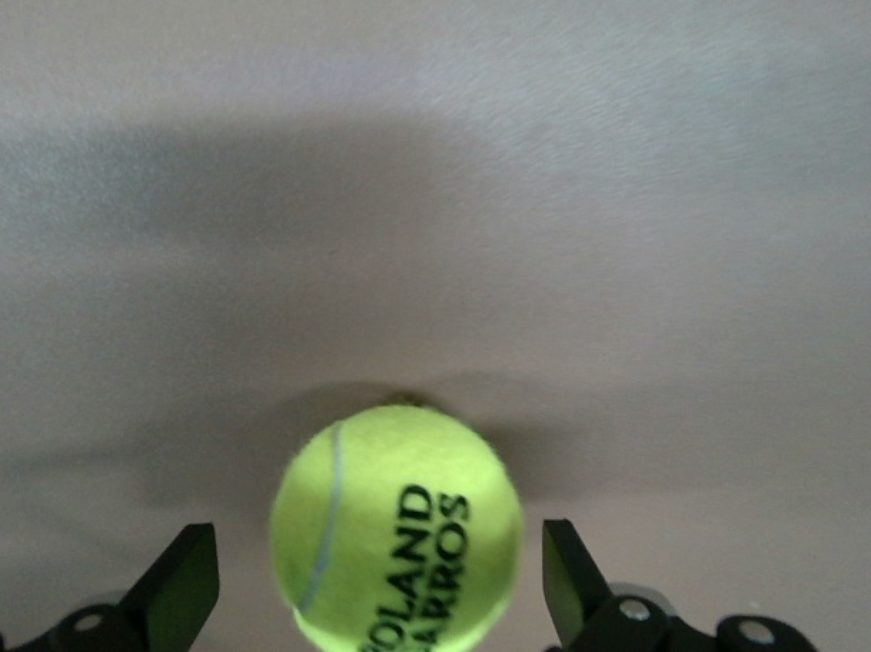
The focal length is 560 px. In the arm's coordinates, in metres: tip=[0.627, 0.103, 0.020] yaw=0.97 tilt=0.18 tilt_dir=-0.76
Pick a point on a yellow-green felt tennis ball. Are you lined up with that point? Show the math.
Yellow-green felt tennis ball: pixel (395, 534)
Going straight down, the gripper lands at: (380, 532)
Offset right in the picture ≈ 0.007 m
Offset up in the picture ≈ 0.025 m
Picture right, in the arm's axes = (cos(yaw), sin(yaw)) = (cos(0.97), sin(0.97)) = (0.565, 0.825)
Picture up, in the arm's axes = (-sin(yaw), cos(yaw)) = (-0.825, 0.565)
Move = offset right × picture right + offset up × picture up = 0.007 × (0.565, 0.825) + 0.025 × (-0.825, 0.565) = (-0.017, 0.020) m
Goal = tip + move = (0.627, 0.103) + (-0.017, 0.020) = (0.610, 0.123) m
Distance to move = √((-0.017)² + 0.020²) = 0.026 m
Lined up (within 0.02 m)? 0.026 ≥ 0.02, so no
